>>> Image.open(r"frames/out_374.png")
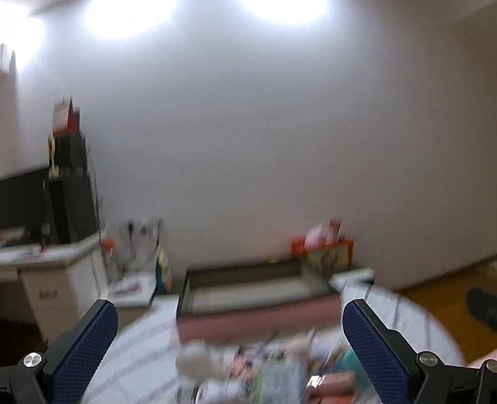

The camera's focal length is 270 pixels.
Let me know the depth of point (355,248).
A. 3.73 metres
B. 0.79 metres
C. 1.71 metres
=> C.
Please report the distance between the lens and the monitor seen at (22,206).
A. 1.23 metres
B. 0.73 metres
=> A.
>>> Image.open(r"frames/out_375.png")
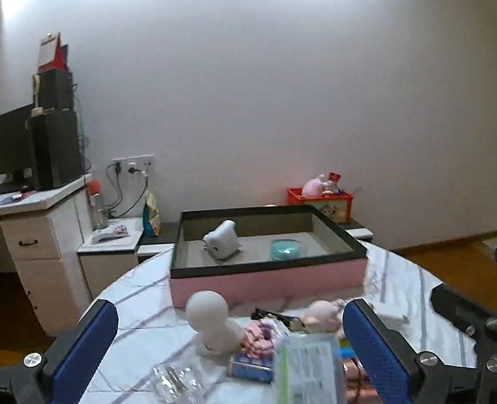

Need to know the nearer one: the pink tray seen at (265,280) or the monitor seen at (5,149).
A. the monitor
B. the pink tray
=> B.
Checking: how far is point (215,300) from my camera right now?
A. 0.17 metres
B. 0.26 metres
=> B.
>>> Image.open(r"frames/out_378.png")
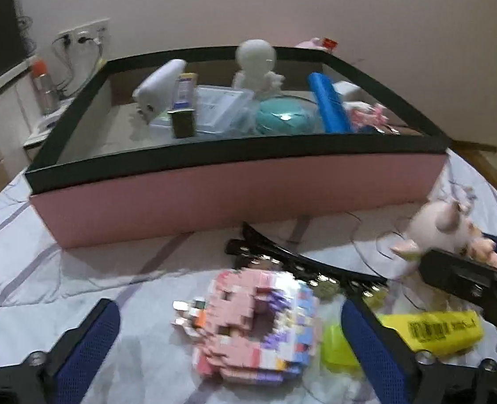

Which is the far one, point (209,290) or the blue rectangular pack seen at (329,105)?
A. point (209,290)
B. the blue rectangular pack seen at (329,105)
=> B.
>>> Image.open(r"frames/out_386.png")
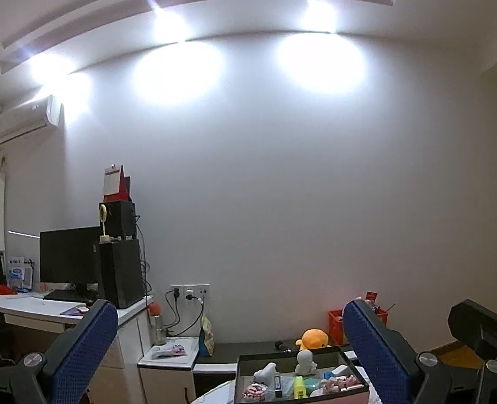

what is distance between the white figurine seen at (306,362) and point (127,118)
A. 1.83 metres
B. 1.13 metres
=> A.
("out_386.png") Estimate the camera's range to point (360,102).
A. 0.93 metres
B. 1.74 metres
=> B.
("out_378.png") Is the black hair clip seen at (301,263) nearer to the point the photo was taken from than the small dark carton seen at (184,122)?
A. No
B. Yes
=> B.
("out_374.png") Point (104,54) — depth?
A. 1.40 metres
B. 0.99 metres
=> A.
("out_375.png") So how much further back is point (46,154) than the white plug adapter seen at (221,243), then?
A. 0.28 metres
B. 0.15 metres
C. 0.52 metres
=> C.
